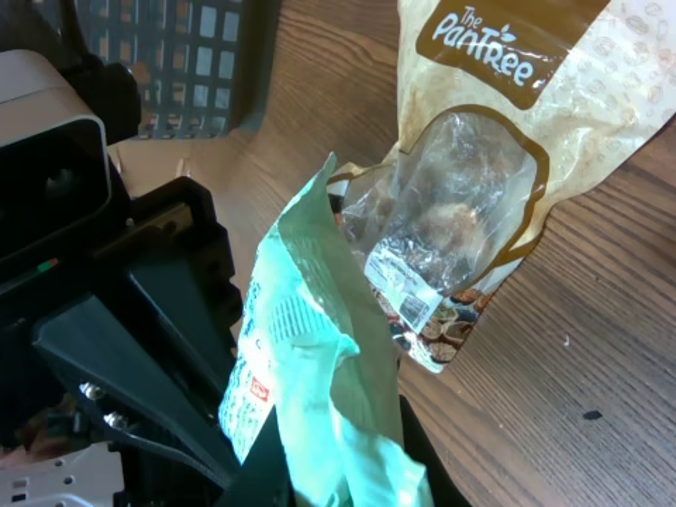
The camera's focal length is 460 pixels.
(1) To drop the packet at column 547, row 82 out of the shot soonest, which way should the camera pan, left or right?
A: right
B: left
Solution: B
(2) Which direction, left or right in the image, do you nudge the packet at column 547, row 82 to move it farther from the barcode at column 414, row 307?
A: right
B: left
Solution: A
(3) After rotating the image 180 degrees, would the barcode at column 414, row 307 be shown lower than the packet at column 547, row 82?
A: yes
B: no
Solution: B
